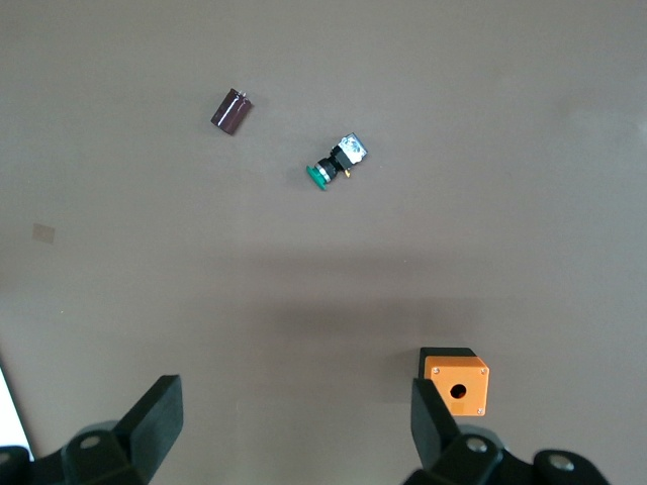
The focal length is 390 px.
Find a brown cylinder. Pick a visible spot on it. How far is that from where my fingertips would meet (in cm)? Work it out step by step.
Where the fingertips would meet: pixel (300, 386), depth ≈ 16.4 cm
Brown cylinder: pixel (235, 108), depth ≈ 50.1 cm
Forward = object depth − fingertip depth = 50.1 − 16.4 = 33.7 cm
Right of the fingertips ≈ -10.6 cm
Down from the fingertips ≈ -23.4 cm
Total distance = √(forward² + right² + down²) = √(33.7² + (-10.6)² + (-23.4)²) = 42.4 cm
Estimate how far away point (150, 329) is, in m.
0.569
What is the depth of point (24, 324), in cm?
56.7
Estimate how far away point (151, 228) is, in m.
0.546
